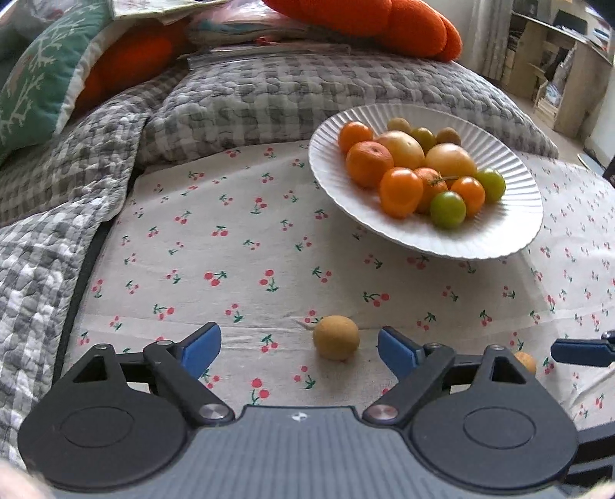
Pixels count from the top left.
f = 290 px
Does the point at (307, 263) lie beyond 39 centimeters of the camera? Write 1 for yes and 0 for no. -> 0
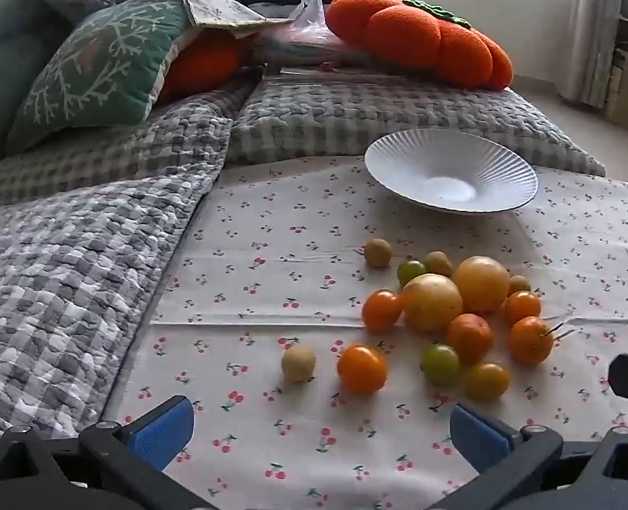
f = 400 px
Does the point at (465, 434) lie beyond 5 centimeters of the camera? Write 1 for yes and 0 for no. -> 1
